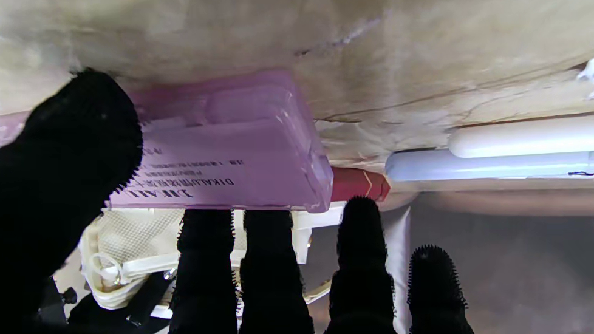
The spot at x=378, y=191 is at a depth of 243 mm.
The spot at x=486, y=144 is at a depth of 119 mm.
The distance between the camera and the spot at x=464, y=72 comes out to 78 mm.
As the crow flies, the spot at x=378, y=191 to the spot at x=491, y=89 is 160 mm.
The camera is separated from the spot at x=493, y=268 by 430 mm.
